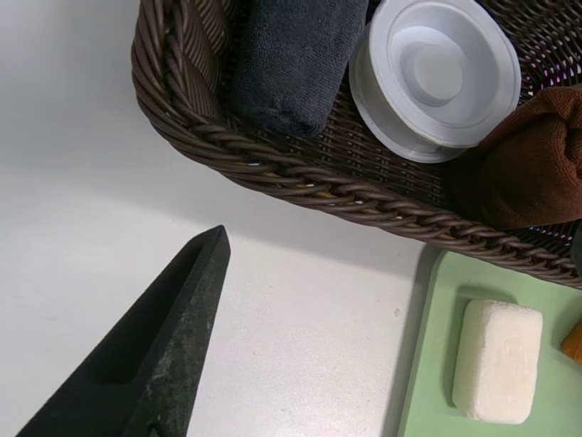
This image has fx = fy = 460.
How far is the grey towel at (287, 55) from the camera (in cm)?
23.0
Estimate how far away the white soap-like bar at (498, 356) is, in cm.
31.8
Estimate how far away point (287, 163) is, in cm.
18.6
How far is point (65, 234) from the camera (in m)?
0.24
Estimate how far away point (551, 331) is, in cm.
38.0
